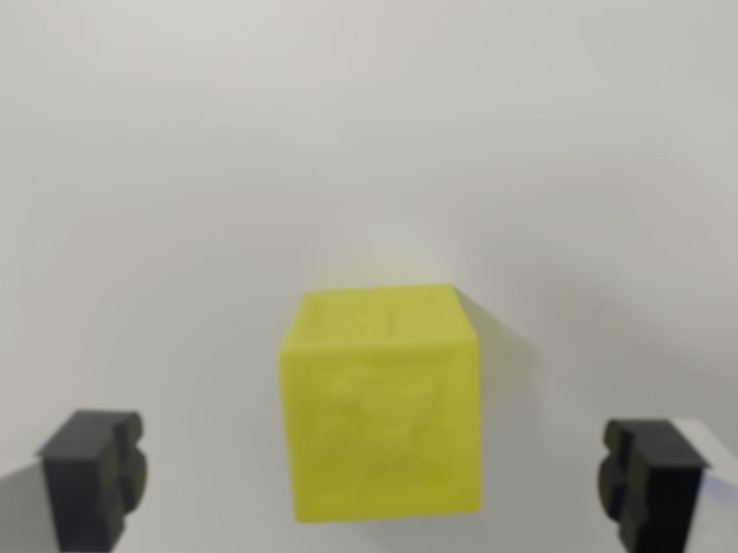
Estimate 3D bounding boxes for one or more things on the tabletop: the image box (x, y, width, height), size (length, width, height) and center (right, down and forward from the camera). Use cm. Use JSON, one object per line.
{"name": "yellow cube", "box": [279, 285, 202, 237], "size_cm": [5.1, 5.0, 5.4], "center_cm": [0.4, 3.4, 18.0]}

